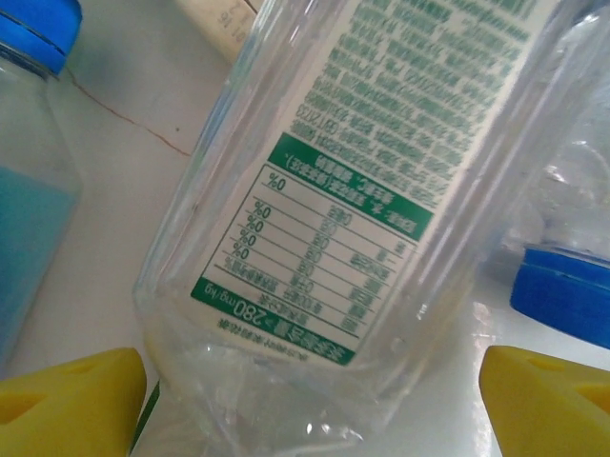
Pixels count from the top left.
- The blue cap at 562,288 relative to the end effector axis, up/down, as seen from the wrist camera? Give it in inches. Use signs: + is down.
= -0.8
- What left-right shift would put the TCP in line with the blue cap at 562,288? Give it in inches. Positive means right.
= +2.3
